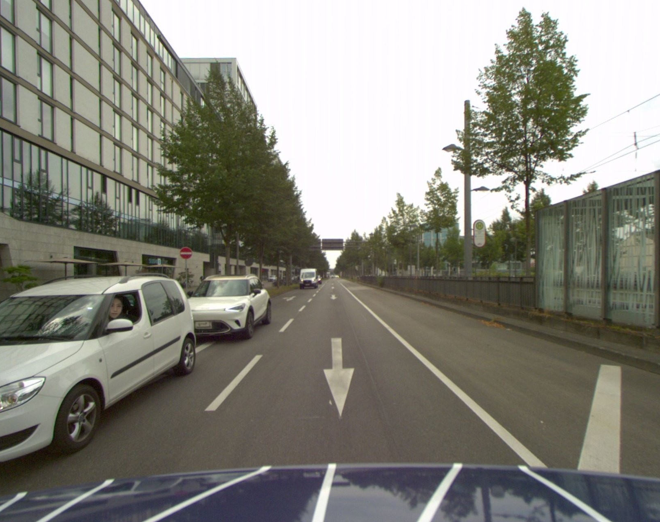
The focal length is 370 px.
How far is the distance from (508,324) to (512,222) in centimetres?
5558

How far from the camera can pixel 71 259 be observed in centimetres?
2490

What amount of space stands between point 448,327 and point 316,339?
4.09 metres

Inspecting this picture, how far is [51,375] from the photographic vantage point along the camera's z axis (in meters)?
3.28

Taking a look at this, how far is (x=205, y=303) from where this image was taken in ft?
30.9

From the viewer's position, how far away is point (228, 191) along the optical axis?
17.8 m

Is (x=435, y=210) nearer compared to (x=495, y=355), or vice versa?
(x=495, y=355)

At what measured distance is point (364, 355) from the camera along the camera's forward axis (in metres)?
7.53

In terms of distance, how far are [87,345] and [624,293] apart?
8.32 metres

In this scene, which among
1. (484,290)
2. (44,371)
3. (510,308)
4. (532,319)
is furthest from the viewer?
(484,290)

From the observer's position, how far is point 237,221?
18.9 metres

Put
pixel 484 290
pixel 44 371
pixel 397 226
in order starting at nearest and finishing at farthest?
pixel 44 371
pixel 484 290
pixel 397 226

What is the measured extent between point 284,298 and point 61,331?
21.5m

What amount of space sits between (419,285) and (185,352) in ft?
61.0

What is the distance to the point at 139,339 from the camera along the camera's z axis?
15.0 ft

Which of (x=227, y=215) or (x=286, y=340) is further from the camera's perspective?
(x=227, y=215)

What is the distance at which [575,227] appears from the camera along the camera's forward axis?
31.2 ft

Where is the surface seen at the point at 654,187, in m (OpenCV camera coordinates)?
(5.41, -1.21, 6.21)

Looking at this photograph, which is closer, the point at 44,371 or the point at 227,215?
the point at 44,371

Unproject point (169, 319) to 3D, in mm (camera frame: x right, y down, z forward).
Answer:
(-2379, 878, 5511)

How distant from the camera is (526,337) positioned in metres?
8.70

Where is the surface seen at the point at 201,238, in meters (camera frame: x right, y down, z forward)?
(-18.59, -3.13, 54.10)

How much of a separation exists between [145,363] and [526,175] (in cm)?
1094
